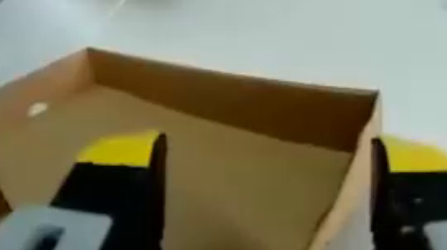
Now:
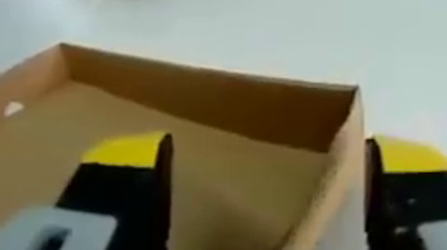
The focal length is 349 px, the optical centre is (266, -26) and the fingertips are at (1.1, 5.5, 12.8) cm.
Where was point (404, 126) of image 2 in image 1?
[413, 131]
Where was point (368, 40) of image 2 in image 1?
[381, 53]
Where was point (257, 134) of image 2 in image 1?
[284, 136]
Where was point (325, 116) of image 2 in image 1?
[346, 119]
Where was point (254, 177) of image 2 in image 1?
[279, 177]
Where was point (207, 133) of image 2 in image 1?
[235, 134]
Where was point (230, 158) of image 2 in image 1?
[255, 159]
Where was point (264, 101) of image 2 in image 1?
[288, 105]
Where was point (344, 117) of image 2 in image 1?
[367, 119]
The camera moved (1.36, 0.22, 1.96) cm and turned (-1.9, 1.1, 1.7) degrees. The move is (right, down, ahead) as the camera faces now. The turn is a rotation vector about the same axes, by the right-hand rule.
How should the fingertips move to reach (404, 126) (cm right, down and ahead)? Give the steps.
In image 1: (413, 131)
Lens distortion: too large to triangulate
Estimated depth ≈ 16.4 cm
Right of the camera ≈ 7.4 cm
Down from the camera ≈ 8.1 cm
From the fingertips = (right, down, depth) - fingertips = (7.4, 8.1, 16.4) - (1.1, 5.5, 12.8) = (6.3, 2.6, 3.6) cm
Between the fingers? no
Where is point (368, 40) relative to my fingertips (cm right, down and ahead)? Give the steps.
In image 1: (381, 53)
Lens distortion: small
Without the rotation = (381, 53) rotated by (1.9, -1.1, -1.7) degrees = (375, 37)
Shift in x = 375 - 368 = 7 px, too small to triangulate
Estimated depth ≈ 21.9 cm
Right of the camera ≈ 6.6 cm
Down from the camera ≈ 4.3 cm
From the fingertips = (right, down, depth) - fingertips = (6.6, 4.3, 21.9) - (1.1, 5.5, 12.8) = (5.5, -1.2, 9.1) cm
Between the fingers? no
